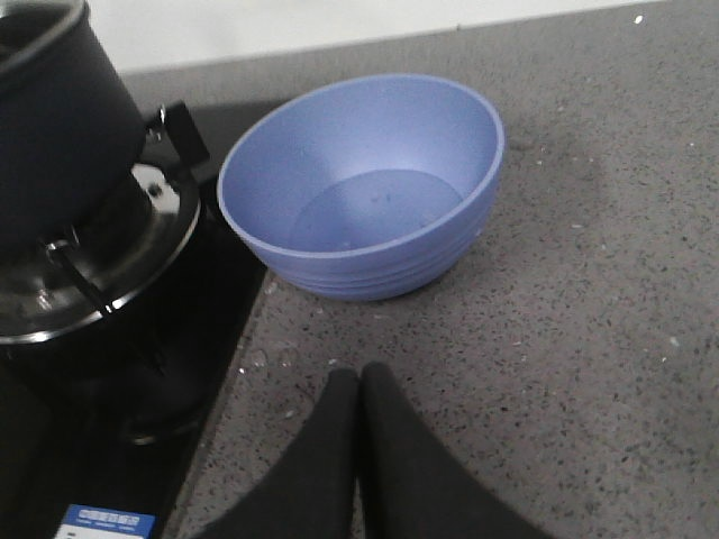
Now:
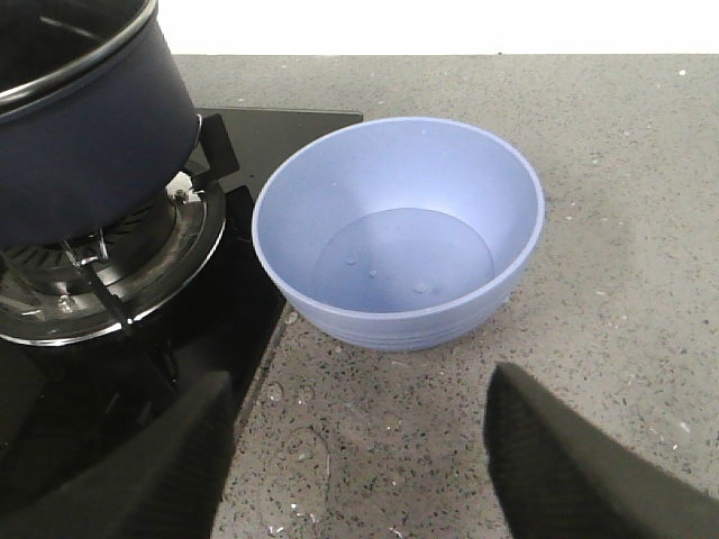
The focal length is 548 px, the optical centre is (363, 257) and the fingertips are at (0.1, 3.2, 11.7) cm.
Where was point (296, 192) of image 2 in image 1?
[262, 161]
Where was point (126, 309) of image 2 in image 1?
[105, 296]
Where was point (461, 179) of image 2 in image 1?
[425, 131]
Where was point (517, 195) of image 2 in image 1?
[478, 135]
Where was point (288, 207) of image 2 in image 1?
[255, 176]
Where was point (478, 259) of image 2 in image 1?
[448, 202]
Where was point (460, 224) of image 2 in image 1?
[430, 177]
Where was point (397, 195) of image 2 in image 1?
[366, 159]
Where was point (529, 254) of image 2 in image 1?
[495, 176]
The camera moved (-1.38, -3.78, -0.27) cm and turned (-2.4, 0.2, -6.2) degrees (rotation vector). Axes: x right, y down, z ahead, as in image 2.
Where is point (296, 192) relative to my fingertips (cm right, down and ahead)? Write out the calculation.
Match in image 1: (262, 161)
Lens distortion: small
Without the rotation = (262, 161) rotated by (2.4, -0.2, 6.2) degrees = (271, 127)
Parallax in y = 127 - 192 = -65 px
Pixels from centre = 127 - 257 = -130 px
Depth = (focal length · move down - pixels from centre · move ahead) / parallax = (548 · (-3.78) - (-130) · (-0.27)) / (-65) = (-2071.44 - 35.1) / (-65) = -2106.54 / (-65) = 32.4 cm
Right of the camera = (x - centre x) · depth / focal length = (296 - 363) · 32.4 / 548 = -4.0 cm
Down from the camera = (y - centre y) · depth / focal length = (192 - 257) · 32.4 / 548 = -3.8 cm
Offset = (right, down, depth) - fingertips = (-4.0, -3.8, 32.4) - (0.1, 3.2, 11.7) = (-4.1, -7.0, 20.7) cm
If I closed now, would that point be between the fingertips? no
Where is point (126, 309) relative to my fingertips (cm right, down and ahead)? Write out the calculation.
Match in image 1: (105, 296)
Lens distortion: small
Without the rotation = (105, 296) rotated by (2.4, -0.2, 6.2) degrees = (101, 245)
Parallax in y = 245 - 309 = -64 px
Pixels from centre = 245 - 257 = -12 px
Depth = (focal length · move down - pixels from centre · move ahead) / parallax = (548 · (-3.78) - (-12) · (-0.27)) / (-64) = (-2071.44 - 3.24) / (-64) = -2074.68 / (-64) = 32.4 cm
Right of the camera = (x - centre x) · depth / focal length = (126 - 363) · 32.4 / 548 = -14.0 cm
Down from the camera = (y - centre y) · depth / focal length = (309 - 257) · 32.4 / 548 = 3.1 cm
Offset = (right, down, depth) - fingertips = (-14.0, 3.1, 32.4) - (0.1, 3.2, 11.7) = (-14.1, -0.1, 20.7) cm
If I closed now, would that point be between the fingertips? no
